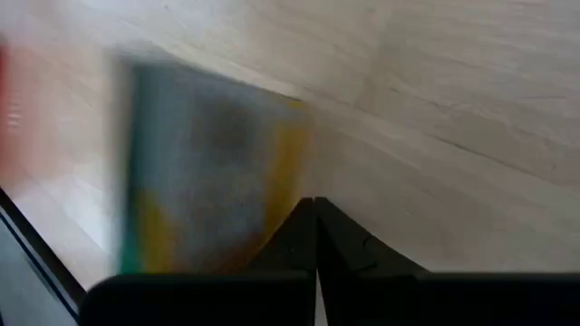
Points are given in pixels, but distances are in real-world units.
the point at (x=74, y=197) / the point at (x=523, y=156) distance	23 centimetres
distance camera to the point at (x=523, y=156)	7 centimetres
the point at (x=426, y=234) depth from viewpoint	8 centimetres
